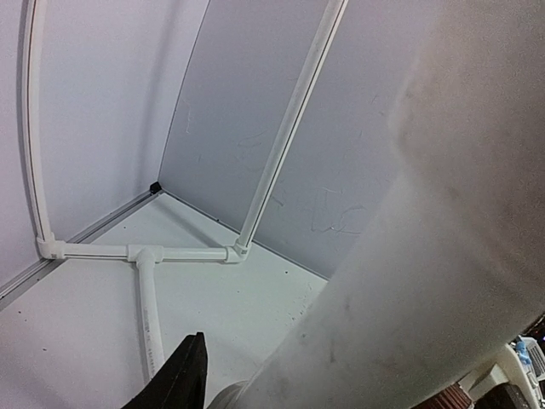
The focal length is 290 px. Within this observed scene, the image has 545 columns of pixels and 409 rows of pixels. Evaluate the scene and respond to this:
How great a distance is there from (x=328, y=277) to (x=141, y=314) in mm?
450

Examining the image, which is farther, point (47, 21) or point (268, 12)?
point (268, 12)

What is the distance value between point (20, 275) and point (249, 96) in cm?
56.3

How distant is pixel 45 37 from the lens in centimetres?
25.2

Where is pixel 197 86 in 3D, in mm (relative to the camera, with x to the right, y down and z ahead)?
(-154, -258, 620)

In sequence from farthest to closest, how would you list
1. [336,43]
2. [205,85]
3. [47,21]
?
[205,85], [336,43], [47,21]

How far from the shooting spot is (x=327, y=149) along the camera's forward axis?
58.6 centimetres

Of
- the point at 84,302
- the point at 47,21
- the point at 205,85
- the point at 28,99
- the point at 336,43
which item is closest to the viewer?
the point at 47,21

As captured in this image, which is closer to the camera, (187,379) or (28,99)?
(187,379)

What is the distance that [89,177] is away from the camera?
0.477 meters

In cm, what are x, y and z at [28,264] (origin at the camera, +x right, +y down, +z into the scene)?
(-40.6, 11.2, 37.4)

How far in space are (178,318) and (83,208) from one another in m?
0.281

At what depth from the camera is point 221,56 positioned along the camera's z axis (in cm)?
57.6

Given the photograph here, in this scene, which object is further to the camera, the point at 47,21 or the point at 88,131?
the point at 88,131

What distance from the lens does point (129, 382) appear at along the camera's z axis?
314mm

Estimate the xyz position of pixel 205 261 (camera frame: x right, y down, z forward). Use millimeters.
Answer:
(-121, 125, 571)

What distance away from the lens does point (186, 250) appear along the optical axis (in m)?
0.544

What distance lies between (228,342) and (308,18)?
61.0cm

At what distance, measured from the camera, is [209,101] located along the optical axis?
0.624m

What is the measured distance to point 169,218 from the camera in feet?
2.097

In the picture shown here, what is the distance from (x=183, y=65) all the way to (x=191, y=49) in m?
0.040

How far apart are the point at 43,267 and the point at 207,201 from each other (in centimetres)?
42.1

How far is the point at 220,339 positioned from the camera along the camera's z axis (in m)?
0.433
